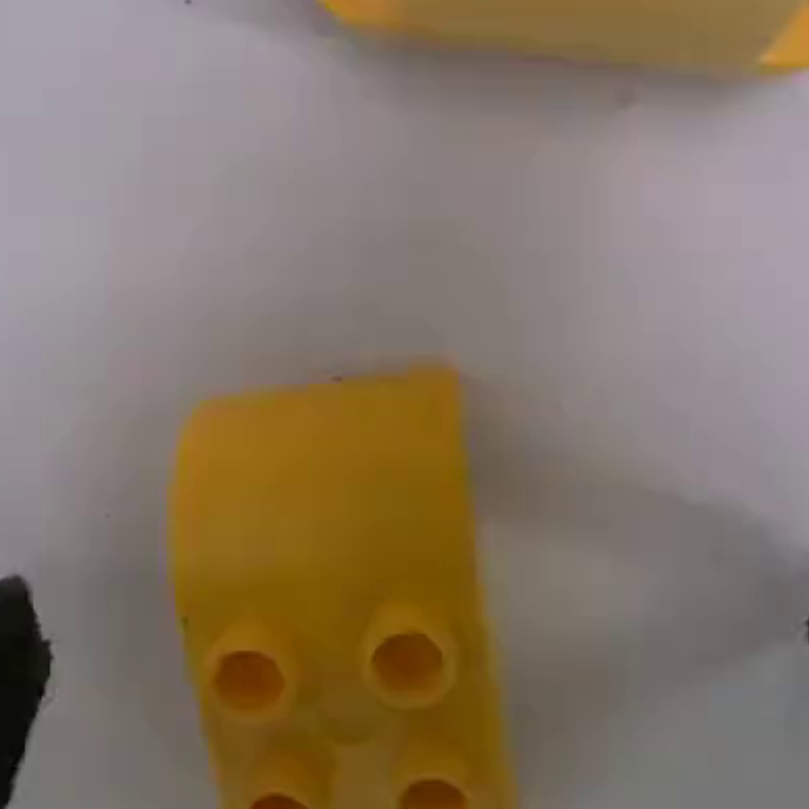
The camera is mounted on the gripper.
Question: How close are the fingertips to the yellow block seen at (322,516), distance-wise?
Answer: Roughly 0.9 inches

